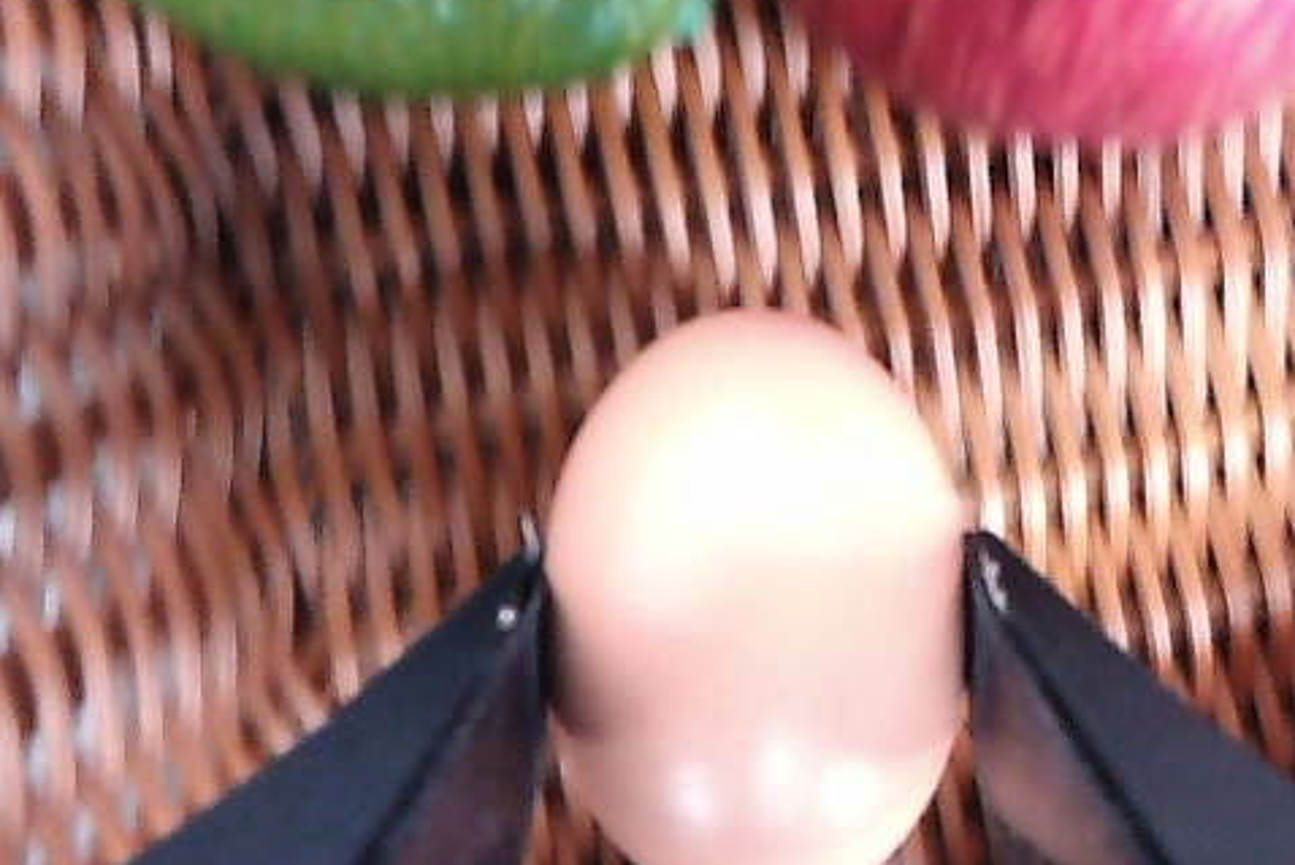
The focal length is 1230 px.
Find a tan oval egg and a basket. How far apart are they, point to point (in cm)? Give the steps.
Tan oval egg: pixel (754, 527), depth ≈ 10.8 cm
Basket: pixel (242, 353), depth ≈ 14.1 cm
Offset across the image ≈ 6.0 cm
Depth offset = 14.1 - 10.8 = 3.3 cm
Straight-line distance = √(offset across the image² + depth offset²) = √(6.0² + 3.3²) = 6.8 cm
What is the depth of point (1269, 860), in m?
0.073
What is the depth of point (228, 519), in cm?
13.7
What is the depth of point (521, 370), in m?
0.147
